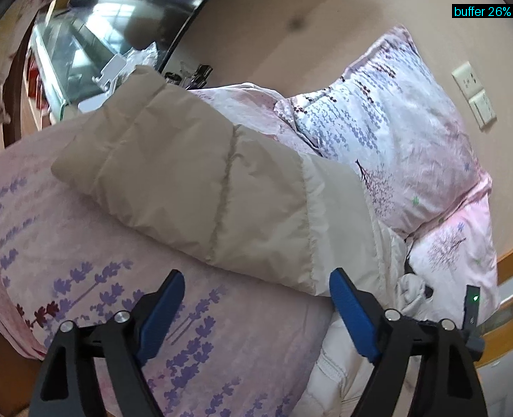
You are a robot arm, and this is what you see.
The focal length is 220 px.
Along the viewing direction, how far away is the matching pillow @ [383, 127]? 36.5 cm
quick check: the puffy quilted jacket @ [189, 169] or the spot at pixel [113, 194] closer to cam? the spot at pixel [113, 194]
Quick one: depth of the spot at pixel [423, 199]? 39.4 cm
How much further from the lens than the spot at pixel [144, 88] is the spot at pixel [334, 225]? 7.3 cm
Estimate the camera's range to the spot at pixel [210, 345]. 12.1 cm
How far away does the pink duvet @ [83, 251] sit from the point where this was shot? 9.9 cm
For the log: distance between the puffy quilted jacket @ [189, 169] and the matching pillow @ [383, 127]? 39.8 cm
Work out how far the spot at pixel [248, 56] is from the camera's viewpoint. 51.7 cm
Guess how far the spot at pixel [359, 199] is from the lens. 25.1 cm
